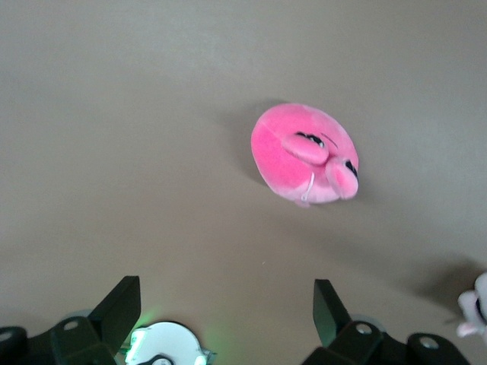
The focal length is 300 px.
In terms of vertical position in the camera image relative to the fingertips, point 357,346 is further down.
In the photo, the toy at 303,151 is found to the right of the gripper.
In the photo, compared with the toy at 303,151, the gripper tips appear lower.
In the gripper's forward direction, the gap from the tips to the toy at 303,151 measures 21.5 cm.
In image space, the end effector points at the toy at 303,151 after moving up.
